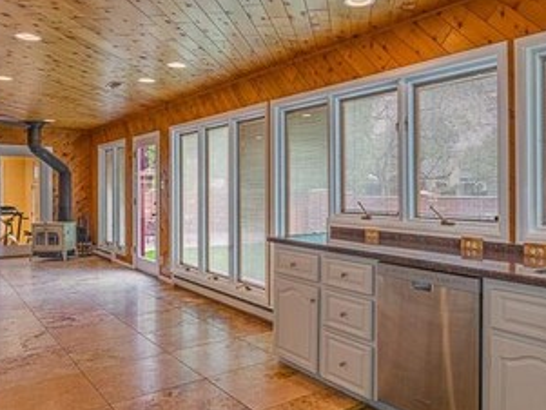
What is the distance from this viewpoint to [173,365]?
11.8 ft

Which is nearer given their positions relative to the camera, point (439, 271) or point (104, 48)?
point (439, 271)

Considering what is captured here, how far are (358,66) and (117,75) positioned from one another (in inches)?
102

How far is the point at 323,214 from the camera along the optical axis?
13.9ft

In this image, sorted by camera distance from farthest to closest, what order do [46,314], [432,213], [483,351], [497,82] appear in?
[46,314]
[432,213]
[497,82]
[483,351]

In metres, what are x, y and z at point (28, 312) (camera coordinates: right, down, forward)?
(-2.55, 1.12, 5.15)

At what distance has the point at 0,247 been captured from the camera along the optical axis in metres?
9.19

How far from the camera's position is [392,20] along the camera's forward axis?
326 cm

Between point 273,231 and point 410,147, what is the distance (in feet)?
5.87

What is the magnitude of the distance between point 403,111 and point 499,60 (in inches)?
30.6

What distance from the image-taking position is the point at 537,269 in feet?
7.35

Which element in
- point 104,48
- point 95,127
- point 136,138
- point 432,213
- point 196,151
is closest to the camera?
point 432,213

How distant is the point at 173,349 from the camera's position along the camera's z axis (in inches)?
155

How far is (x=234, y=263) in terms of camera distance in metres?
5.30

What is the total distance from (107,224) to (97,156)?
4.39ft

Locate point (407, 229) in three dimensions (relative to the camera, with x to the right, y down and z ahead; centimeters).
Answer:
(96, 17, 335)

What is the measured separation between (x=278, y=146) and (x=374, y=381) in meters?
2.47

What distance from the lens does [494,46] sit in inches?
107

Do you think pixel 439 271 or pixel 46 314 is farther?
pixel 46 314

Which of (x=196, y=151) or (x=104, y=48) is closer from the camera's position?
(x=104, y=48)

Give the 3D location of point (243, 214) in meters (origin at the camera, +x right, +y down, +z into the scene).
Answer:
(-0.30, 0.10, 5.23)

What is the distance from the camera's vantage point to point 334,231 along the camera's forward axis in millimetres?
3942

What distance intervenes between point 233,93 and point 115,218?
4550mm
